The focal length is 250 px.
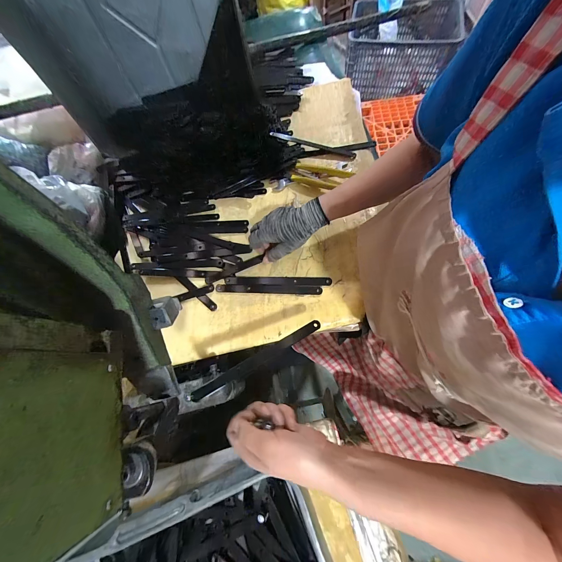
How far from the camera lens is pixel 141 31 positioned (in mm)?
528

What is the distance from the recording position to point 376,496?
237mm

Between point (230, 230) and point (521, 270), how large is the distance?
46.8 centimetres

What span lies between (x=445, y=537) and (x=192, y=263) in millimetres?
514

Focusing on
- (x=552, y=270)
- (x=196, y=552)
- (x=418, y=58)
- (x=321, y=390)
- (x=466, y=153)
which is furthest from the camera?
(x=418, y=58)

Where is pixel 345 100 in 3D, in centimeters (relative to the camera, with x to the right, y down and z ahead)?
(16.0, -44.7, 60.9)

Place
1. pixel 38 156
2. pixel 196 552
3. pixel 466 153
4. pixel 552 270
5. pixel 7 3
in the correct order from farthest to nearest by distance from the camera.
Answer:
pixel 38 156
pixel 7 3
pixel 196 552
pixel 466 153
pixel 552 270

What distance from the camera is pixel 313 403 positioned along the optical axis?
3.432ft

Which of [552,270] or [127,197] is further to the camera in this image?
[127,197]

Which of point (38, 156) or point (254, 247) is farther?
point (38, 156)

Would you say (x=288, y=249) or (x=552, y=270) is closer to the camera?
(x=552, y=270)

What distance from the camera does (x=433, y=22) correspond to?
164.9 centimetres

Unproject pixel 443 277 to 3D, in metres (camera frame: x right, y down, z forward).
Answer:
(0.125, -0.003, 0.189)

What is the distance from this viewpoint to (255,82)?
0.620m

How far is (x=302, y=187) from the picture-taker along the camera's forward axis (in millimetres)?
540

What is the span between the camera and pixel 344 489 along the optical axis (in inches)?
9.36

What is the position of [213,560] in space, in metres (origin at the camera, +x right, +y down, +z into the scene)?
(-0.103, 0.427, 0.376)

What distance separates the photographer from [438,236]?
0.619 feet

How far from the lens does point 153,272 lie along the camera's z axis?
511 millimetres

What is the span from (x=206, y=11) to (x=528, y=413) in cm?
82.0

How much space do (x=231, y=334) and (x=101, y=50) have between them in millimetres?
667

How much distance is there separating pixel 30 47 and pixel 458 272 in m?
0.812

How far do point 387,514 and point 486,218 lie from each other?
0.277m
